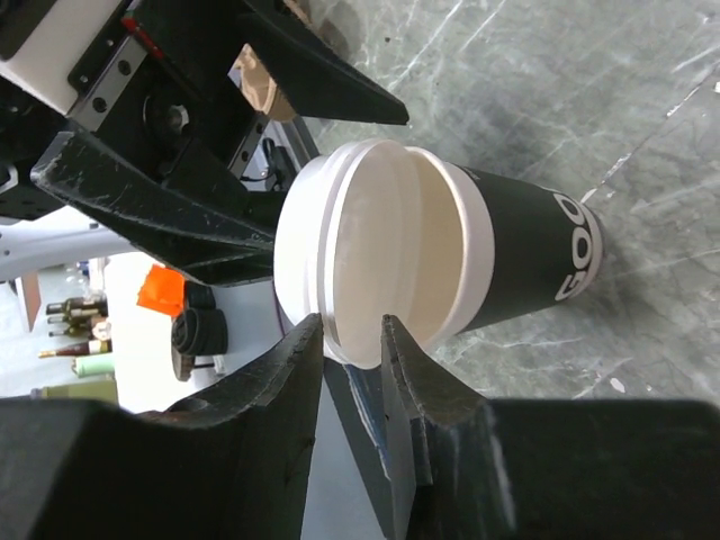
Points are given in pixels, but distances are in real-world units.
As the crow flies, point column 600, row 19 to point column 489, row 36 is seventy-five millimetres.
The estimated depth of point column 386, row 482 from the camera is four hundred two millimetres.
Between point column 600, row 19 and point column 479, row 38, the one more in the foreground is point column 600, row 19.
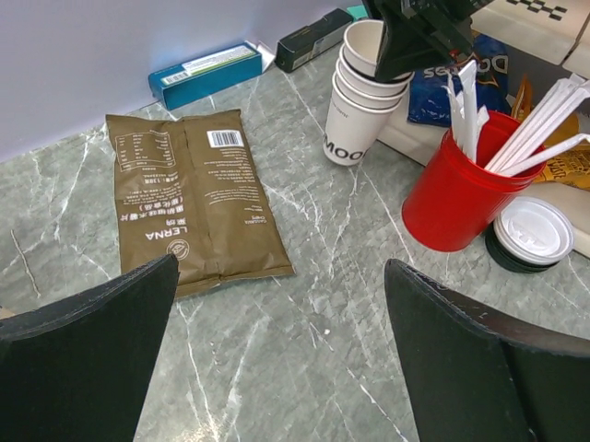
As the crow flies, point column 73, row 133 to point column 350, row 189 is four hundred twenty millimetres.
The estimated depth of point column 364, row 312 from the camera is four hundred twenty-seven millimetres.
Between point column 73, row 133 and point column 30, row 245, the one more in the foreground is point column 30, row 245.
